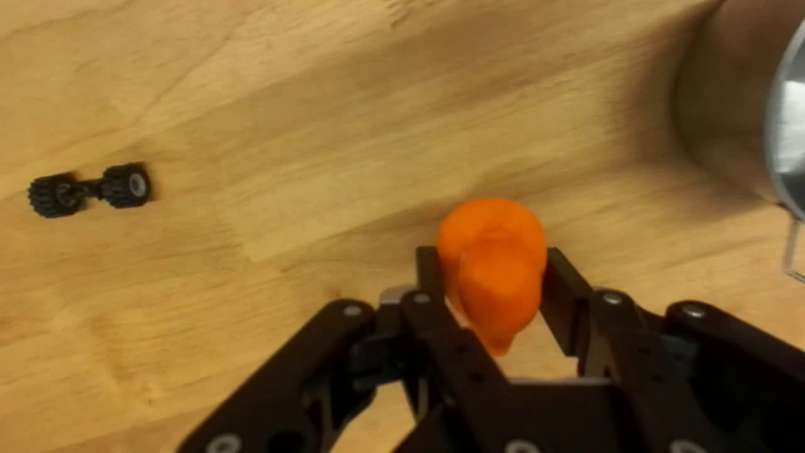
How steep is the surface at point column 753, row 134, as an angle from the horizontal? Approximately 86 degrees.
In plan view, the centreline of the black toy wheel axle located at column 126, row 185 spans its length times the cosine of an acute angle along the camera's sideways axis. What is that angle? Approximately 8 degrees.
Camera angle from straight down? Approximately 22 degrees.
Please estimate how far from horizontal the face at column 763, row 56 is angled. Approximately 82 degrees.
